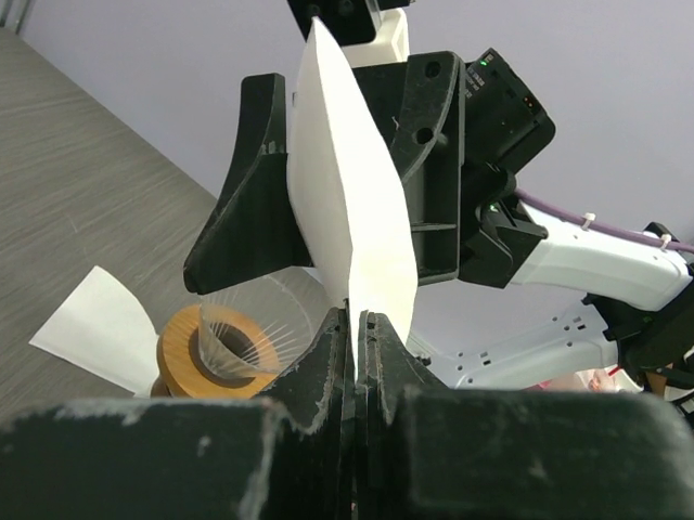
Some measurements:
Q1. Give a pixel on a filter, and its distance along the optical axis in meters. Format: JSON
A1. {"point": [347, 207], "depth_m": 0.141}

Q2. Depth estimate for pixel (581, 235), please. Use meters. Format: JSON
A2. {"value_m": 0.378}

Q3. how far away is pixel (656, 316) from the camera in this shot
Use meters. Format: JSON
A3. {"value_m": 0.430}

